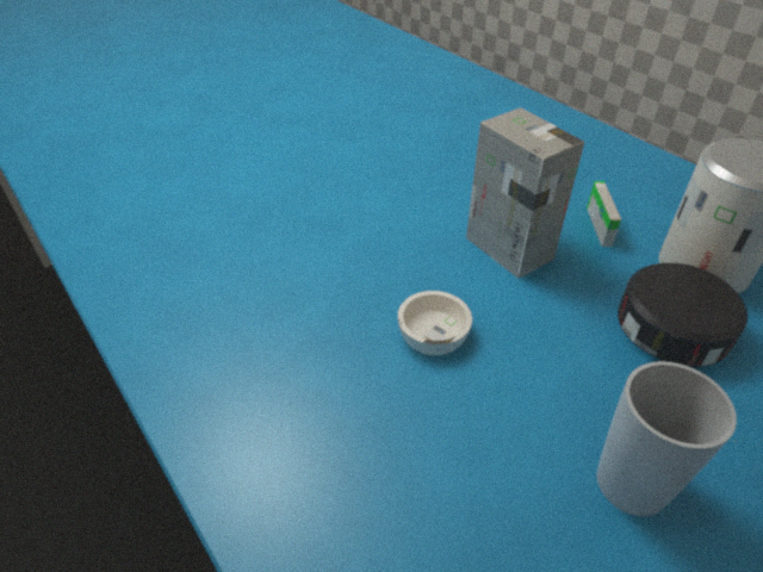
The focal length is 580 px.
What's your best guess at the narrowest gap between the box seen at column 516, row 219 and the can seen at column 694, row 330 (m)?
0.069 m

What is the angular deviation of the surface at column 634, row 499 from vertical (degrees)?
5°

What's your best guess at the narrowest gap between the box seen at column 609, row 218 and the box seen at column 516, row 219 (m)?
0.051 m

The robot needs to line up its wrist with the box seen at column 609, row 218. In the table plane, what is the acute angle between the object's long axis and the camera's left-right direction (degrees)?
88°

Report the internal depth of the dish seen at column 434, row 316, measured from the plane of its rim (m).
0.015 m

